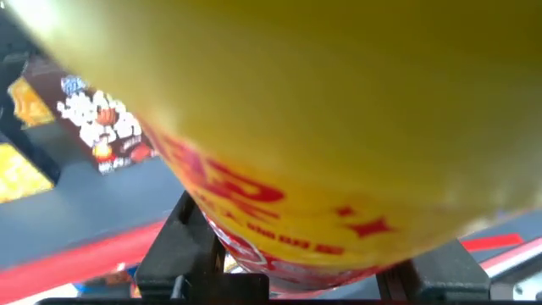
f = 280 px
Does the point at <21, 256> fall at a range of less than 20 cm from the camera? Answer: no
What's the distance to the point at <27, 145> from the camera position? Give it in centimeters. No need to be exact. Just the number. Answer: 32
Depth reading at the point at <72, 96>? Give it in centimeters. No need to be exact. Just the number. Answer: 28
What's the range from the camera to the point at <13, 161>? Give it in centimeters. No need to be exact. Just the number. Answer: 31
